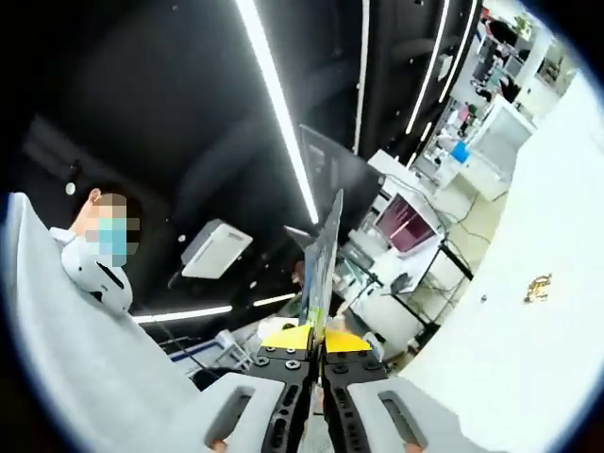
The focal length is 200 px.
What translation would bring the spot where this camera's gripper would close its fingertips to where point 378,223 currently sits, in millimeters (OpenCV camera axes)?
(304, -120, 818)

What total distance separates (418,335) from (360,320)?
574 millimetres

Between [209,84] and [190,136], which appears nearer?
[209,84]

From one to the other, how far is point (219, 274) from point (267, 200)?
1.39m

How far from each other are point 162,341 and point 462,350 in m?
5.54

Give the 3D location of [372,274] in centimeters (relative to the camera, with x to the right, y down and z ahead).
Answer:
(45.5, 29.8, 151.3)

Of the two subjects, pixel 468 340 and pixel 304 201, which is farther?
pixel 304 201

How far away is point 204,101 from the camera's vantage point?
4.334 ft

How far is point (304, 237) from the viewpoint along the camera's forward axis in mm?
1603

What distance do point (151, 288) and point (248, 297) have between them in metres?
2.72

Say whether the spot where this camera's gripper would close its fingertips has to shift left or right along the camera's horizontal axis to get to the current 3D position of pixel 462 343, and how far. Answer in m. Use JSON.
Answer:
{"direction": "right", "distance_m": 0.315}

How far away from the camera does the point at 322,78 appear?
2006 mm

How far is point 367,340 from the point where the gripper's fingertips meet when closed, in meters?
1.51

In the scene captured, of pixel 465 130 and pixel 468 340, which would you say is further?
pixel 465 130

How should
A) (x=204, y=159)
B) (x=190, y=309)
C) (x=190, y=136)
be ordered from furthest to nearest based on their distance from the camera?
(x=190, y=309) > (x=204, y=159) > (x=190, y=136)

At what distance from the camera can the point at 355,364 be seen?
70 mm

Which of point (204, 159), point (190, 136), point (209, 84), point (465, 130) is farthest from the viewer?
point (465, 130)

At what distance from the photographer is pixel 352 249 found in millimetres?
5663

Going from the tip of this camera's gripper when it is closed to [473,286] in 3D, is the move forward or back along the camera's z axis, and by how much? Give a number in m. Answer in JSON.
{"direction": "forward", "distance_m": 0.300}

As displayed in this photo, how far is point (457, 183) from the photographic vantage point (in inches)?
112.82

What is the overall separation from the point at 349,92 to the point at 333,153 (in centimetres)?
274.8

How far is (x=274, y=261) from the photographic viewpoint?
4475 millimetres

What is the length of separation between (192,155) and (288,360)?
86.34 inches

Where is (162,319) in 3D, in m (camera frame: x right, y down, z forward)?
(-2.597, 1.421, 2.466)

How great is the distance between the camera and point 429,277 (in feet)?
5.88

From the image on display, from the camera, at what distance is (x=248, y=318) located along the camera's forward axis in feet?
16.93

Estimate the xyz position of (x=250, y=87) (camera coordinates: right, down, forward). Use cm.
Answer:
(-64.5, -150.3, 152.1)
